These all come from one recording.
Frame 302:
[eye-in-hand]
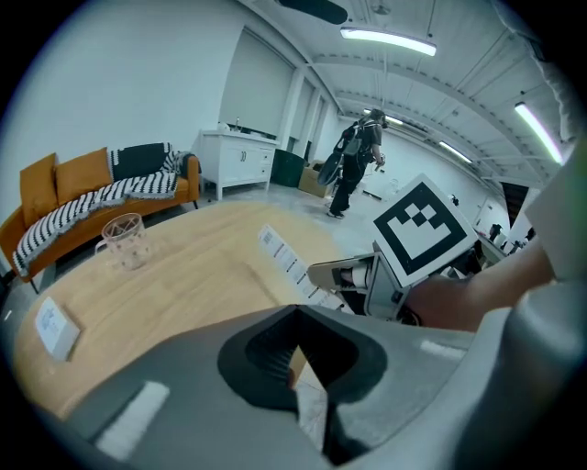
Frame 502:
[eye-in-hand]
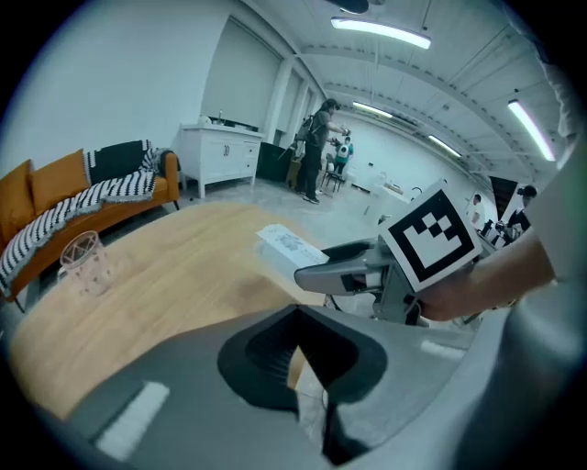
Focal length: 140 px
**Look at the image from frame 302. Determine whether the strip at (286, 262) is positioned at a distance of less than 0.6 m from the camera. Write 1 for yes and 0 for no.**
1

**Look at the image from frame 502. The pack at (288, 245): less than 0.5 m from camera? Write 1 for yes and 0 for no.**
1

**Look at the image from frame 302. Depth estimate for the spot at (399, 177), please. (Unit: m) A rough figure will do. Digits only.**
4.3

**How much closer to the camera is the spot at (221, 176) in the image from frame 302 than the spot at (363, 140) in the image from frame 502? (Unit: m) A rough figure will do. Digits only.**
2.8

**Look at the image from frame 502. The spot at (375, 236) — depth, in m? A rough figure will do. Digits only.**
1.8

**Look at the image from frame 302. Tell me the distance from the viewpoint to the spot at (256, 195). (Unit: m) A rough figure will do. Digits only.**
2.0

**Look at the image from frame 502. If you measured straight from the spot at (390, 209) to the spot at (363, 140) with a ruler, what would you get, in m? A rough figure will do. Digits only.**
4.1

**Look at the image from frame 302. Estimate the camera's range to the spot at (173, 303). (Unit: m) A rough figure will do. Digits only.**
0.2

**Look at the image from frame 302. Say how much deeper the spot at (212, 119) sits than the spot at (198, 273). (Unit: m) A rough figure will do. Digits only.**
1.1

